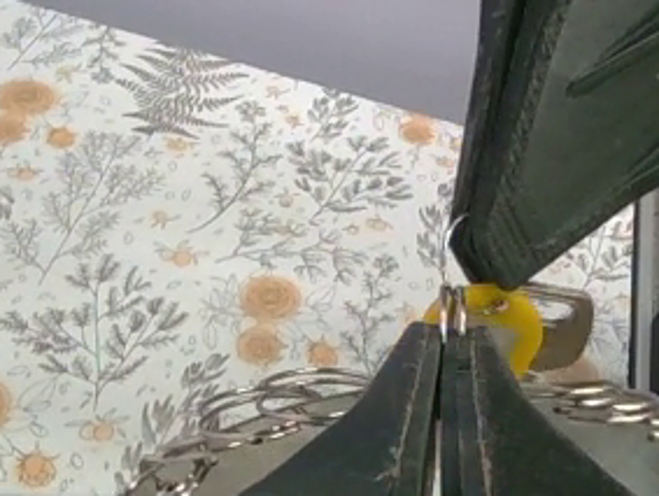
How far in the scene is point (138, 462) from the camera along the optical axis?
1.666ft

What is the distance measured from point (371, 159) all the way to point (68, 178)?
22.2cm

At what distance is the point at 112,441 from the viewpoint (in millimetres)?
516

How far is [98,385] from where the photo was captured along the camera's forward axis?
1.776 feet

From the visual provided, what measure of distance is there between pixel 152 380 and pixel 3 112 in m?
0.271

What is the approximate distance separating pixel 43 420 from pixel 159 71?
1.118ft

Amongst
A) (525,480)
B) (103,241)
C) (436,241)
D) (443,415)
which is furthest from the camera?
(436,241)

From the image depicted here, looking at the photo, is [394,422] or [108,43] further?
[108,43]

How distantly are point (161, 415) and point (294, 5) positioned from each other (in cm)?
40.6

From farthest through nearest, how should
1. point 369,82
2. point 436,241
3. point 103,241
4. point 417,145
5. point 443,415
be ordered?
point 369,82
point 417,145
point 436,241
point 103,241
point 443,415

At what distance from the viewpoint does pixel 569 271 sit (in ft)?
2.160

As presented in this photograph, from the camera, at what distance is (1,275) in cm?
59.0

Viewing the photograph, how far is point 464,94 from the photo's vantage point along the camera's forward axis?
799 mm

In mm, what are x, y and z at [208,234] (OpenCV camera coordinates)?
(-81, -10, 637)

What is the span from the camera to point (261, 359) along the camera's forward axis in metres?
0.566

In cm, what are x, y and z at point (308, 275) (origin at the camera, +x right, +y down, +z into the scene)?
(-1.3, 1.9, 62.1)

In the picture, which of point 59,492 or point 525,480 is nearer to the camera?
point 525,480

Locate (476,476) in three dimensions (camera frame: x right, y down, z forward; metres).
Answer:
(0.014, 0.021, 0.084)

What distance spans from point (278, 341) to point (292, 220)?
0.365 feet

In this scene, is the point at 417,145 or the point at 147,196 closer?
the point at 147,196

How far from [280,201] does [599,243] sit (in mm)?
246

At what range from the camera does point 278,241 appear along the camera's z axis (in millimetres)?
642

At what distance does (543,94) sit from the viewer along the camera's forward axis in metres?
0.152
